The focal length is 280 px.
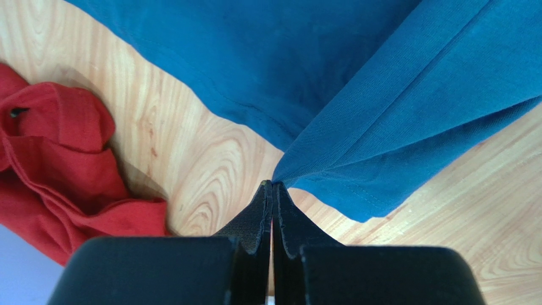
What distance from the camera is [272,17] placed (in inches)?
5.99

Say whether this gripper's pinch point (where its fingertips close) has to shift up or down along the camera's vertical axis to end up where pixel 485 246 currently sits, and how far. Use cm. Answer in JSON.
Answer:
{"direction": "down", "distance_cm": 4.3}

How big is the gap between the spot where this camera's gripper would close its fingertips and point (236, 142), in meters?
0.073

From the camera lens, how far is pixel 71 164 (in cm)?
22.5

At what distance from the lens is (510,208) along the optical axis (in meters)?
0.165

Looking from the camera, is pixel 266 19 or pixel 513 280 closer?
pixel 266 19

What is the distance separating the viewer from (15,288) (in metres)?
0.323

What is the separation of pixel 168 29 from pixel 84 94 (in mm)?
103

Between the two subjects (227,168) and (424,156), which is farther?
(227,168)

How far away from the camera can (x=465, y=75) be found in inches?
5.14

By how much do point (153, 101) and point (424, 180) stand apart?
7.96 inches

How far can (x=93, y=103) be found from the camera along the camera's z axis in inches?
8.74

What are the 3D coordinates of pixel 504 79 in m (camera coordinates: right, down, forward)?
(0.108, -0.036, 0.127)

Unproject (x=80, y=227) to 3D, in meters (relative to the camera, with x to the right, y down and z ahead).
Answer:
(-0.194, 0.072, 0.272)

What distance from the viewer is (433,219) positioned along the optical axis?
0.617 ft

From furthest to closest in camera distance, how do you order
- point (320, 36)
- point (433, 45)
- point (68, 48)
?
point (68, 48), point (320, 36), point (433, 45)

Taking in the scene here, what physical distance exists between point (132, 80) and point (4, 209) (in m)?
0.199

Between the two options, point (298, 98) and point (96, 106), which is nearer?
point (298, 98)

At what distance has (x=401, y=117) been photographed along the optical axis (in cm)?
13.9

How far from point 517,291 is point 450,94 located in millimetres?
168

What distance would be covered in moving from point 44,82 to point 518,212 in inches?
13.62

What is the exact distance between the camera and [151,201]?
0.261 metres

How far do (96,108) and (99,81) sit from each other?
0.074 feet

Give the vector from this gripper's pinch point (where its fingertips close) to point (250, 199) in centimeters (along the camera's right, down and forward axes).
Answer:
(-2.0, 2.0, 9.0)

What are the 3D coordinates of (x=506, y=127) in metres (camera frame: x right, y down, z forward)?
(0.122, -0.015, 0.143)

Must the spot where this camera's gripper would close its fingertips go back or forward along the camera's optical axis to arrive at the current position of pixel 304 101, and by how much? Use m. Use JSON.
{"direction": "forward", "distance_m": 0.024}

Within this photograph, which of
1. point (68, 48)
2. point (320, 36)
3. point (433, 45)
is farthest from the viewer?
point (68, 48)
